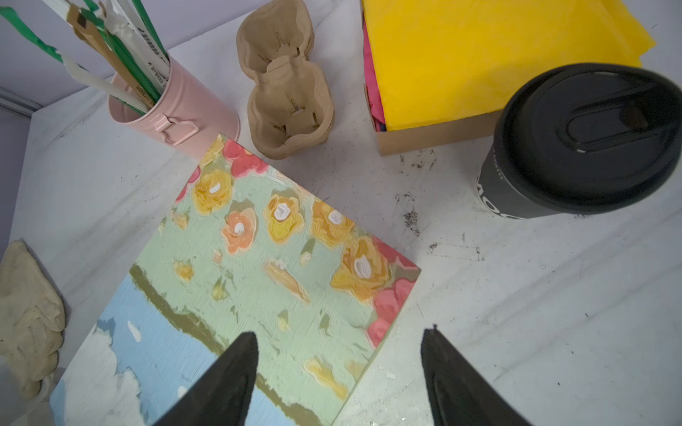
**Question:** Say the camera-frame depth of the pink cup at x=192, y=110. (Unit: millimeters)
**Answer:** 285 mm

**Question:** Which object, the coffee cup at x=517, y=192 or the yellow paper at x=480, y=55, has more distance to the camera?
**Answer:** the yellow paper

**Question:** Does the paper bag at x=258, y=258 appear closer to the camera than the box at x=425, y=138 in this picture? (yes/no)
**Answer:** yes

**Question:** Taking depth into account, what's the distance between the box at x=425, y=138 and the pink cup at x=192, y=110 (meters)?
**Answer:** 0.272 m

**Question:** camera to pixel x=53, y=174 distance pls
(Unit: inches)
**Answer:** 18.6 in

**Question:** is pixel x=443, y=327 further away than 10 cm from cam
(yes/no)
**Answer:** yes

